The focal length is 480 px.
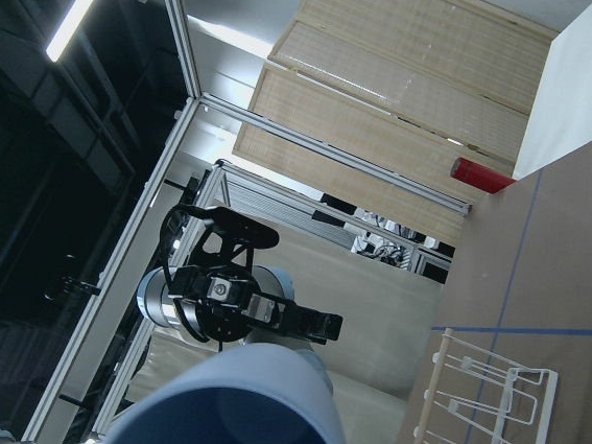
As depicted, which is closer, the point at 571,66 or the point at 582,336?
the point at 582,336

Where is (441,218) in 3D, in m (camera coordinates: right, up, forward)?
(0.592, 0.013, 1.952)

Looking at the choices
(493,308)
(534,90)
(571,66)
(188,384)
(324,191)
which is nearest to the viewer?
(188,384)

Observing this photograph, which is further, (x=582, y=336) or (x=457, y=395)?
(x=457, y=395)

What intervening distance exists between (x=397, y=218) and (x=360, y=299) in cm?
37.7

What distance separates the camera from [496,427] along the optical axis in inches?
34.76

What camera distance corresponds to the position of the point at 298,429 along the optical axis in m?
0.22

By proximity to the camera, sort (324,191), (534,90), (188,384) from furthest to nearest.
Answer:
(534,90), (324,191), (188,384)

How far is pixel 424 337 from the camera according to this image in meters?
1.82

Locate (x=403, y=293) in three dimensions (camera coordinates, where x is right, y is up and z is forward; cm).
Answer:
(41.0, -27.0, 182.7)

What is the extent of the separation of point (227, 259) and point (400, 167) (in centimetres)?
152.0

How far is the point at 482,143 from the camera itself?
2.02 meters

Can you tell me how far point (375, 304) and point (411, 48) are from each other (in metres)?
1.17

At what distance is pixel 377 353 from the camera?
1779 mm

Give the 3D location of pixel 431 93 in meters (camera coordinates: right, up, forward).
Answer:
(0.594, 0.562, 2.092)

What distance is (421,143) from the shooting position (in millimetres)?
1991

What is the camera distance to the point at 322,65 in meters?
2.10

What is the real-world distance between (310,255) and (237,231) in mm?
1319

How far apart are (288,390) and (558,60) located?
6.015ft

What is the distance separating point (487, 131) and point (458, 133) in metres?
0.13

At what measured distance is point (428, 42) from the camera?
7.135ft

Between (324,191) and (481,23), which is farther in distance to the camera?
(481,23)

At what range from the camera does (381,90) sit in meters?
2.08
